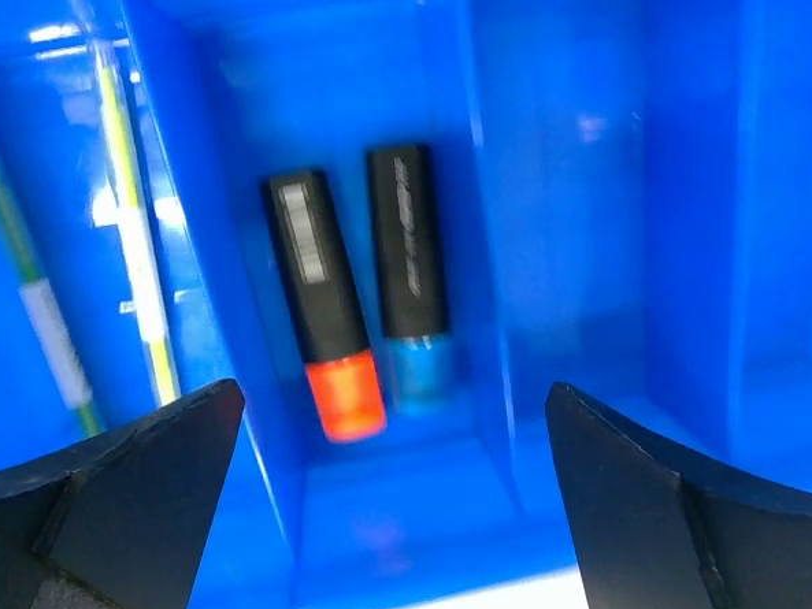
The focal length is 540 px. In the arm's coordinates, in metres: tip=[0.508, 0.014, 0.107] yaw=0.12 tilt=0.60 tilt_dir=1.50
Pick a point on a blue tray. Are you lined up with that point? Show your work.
Blue tray: at (636, 151)
Where the gripper would land if lowered straight down: (377, 324)
Gap right in the image ≈ 0.107 m
Gap up in the image ≈ 0.067 m
Image right, in the arm's axes = (cos(yaw), sin(yaw)) = (cos(0.12), sin(0.12)) = (0.993, 0.120)
Image up, in the arm's axes = (-sin(yaw), cos(yaw)) = (-0.120, 0.993)
Move = gap right · image right + gap up · image up = 0.107 · (0.993, 0.120) + 0.067 · (-0.120, 0.993) = (0.098, 0.079) m
New position = tip + move = (0.508, 0.014) + (0.098, 0.079) = (0.606, 0.093) m
Distance to move = √(0.098² + 0.079²) = 0.126 m
Lined up (within 0.02 m)? 0.126 ≥ 0.02, so no
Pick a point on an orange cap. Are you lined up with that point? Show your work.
Orange cap: at (343, 383)
Where the gripper would land if lowered straight down: (377, 324)
Gap right in the image ≈ -0.014 m
Gap up in the image ≈ -0.016 m
Image right, in the arm's axes = (cos(yaw), sin(yaw)) = (cos(0.12), sin(0.12)) = (0.993, 0.120)
Image up, in the arm's axes = (-sin(yaw), cos(yaw)) = (-0.120, 0.993)
Move = gap right · image right + gap up · image up = -0.014 · (0.993, 0.120) + (-0.016) · (-0.120, 0.993) = (-0.012, -0.018) m
New position = tip + move = (0.508, 0.014) + (-0.012, -0.018) = (0.496, -0.004) m
Distance to move = √((-0.012)² + (-0.018)²) = 0.022 m
Lined up (within 0.02 m)? 0.022 ≥ 0.02, so no
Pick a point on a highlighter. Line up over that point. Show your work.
Highlighter: at (300, 215)
Where the gripper would land if lowered straight down: (377, 324)
Gap right in the image ≈ -0.027 m
Gap up in the image ≈ 0.045 m
Image right, in the arm's axes = (cos(yaw), sin(yaw)) = (cos(0.12), sin(0.12)) = (0.993, 0.120)
Image up, in the arm's axes = (-sin(yaw), cos(yaw)) = (-0.120, 0.993)
Move = gap right · image right + gap up · image up = -0.027 · (0.993, 0.120) + 0.045 · (-0.120, 0.993) = (-0.032, 0.041) m
New position = tip + move = (0.508, 0.014) + (-0.032, 0.041) = (0.476, 0.055) m
Distance to move = √((-0.032)² + 0.041²) = 0.052 m
Lined up already (within 0.02 m)? 0.052 ≥ 0.02, so no
